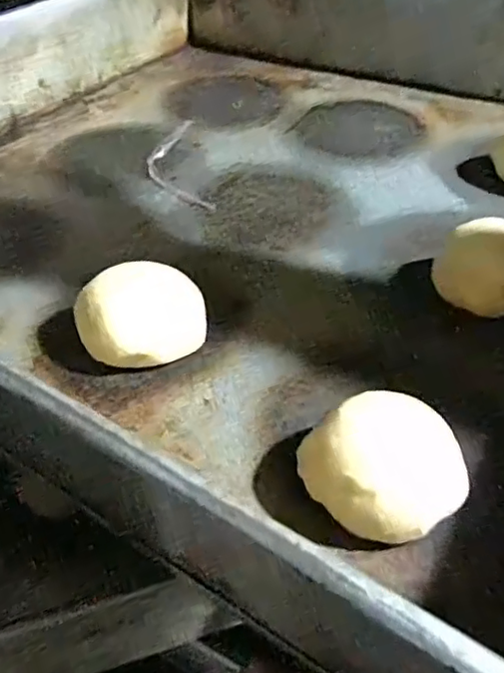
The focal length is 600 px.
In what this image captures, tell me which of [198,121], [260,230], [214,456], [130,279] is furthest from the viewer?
[198,121]

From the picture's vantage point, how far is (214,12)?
1.659ft

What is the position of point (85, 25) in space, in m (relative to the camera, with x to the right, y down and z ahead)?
(-0.122, -0.227, 0.425)

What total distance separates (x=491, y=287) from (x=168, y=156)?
22.2 centimetres

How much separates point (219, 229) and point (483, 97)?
24.0 cm

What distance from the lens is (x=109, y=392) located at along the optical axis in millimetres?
239

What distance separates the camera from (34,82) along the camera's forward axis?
406 millimetres

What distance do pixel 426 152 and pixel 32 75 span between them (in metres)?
0.270

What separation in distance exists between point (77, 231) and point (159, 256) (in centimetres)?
5.5

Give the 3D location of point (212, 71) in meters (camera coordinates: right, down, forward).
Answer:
(-0.034, -0.220, 0.489)

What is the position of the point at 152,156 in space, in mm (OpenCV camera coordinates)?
(-65, -118, 385)

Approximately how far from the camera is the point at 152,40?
48.7 cm

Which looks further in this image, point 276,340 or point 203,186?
point 203,186

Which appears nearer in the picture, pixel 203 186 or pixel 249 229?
pixel 249 229

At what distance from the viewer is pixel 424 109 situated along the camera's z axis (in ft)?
1.391

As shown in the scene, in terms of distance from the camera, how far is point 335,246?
310 mm

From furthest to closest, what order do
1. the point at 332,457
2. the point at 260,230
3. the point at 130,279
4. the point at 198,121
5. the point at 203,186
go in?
the point at 198,121, the point at 203,186, the point at 260,230, the point at 130,279, the point at 332,457

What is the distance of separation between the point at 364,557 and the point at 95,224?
0.740 ft

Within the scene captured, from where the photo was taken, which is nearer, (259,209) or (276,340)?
(276,340)

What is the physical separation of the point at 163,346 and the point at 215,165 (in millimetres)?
173

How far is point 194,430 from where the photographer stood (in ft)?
0.738

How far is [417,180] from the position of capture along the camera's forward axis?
35.9 cm

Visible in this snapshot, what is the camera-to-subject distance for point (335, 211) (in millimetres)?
337
